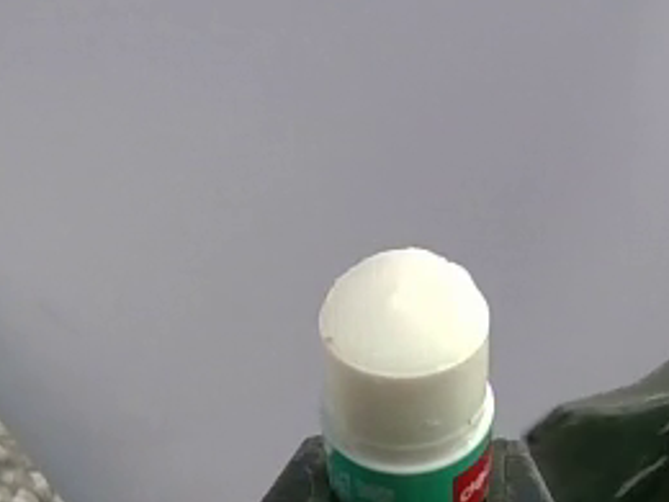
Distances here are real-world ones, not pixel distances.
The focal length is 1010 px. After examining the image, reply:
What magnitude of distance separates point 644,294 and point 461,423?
660 millimetres

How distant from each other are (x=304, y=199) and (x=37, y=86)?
243mm

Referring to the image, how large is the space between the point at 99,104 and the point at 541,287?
15.09 inches

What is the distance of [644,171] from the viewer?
28.37 inches

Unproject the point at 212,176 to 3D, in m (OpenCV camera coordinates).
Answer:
(-0.094, -0.058, 0.824)

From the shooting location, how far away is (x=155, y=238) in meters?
0.842

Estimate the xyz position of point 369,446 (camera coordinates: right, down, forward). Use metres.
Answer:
(0.004, 0.021, 0.109)

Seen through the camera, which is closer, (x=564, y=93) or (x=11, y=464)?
(x=564, y=93)

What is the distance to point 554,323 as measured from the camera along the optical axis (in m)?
0.751

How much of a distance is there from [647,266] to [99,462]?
0.480 meters

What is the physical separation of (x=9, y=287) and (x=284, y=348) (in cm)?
24.6

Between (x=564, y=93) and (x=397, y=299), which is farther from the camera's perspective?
(x=564, y=93)

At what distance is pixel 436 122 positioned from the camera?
766 mm

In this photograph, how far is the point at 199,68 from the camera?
2.692ft

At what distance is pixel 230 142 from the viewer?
81.7 centimetres

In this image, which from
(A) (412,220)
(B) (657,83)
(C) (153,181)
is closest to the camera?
(B) (657,83)

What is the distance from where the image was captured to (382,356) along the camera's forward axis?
0.101 meters

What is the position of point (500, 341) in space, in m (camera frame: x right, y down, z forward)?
(0.128, 0.069, 0.765)

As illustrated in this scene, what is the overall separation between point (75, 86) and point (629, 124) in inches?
17.34

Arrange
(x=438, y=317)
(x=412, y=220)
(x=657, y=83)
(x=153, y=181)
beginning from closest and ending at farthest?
(x=438, y=317) → (x=657, y=83) → (x=412, y=220) → (x=153, y=181)

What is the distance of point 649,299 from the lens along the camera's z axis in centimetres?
72.8

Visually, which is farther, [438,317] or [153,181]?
[153,181]

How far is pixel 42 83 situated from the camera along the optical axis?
864mm
